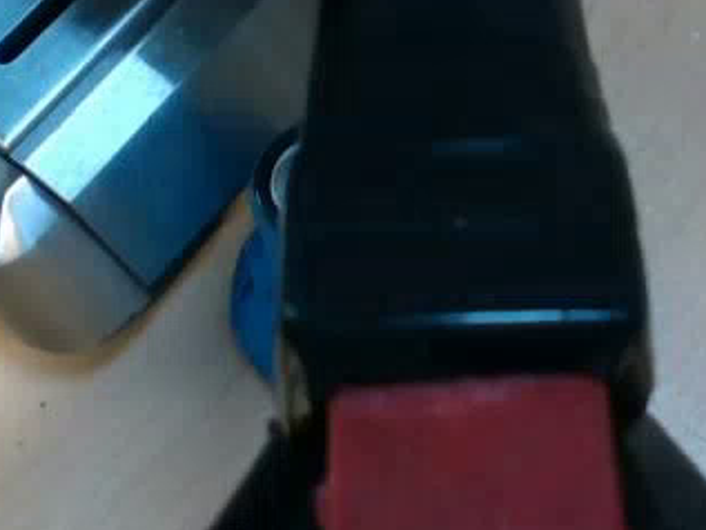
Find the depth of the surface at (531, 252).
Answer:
Close to 0.093 m.
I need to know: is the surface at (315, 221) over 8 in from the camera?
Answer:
no
